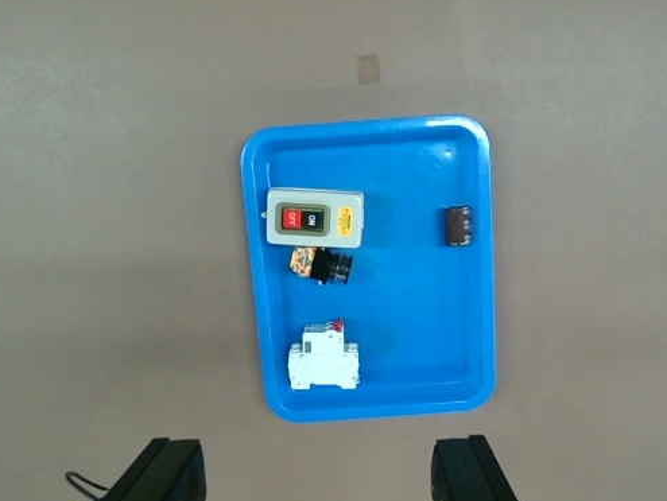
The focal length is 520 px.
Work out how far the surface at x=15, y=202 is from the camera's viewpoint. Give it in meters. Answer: 0.600m
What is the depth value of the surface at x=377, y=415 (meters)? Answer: 0.599m
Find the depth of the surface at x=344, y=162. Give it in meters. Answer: 0.582m
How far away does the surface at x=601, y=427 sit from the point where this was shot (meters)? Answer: 0.623m
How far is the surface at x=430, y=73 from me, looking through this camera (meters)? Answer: 0.564m
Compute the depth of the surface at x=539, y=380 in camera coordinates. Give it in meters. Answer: 0.616m
